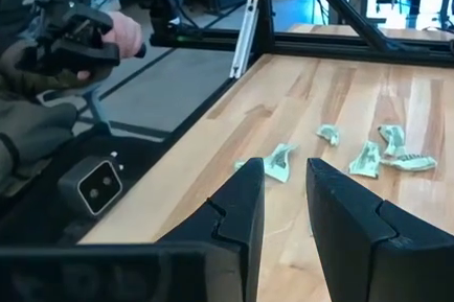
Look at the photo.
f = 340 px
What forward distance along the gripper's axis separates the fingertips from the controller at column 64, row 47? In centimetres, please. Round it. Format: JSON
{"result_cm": 27}

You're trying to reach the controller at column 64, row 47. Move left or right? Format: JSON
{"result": "left"}

